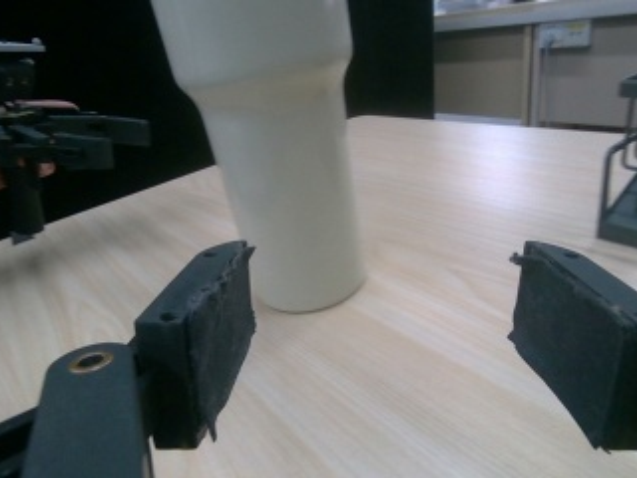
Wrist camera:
which farther the spot at pixel (516, 413) vs the spot at pixel (590, 202) - the spot at pixel (590, 202)
shallower of the spot at pixel (309, 311) and the tumbler - the tumbler
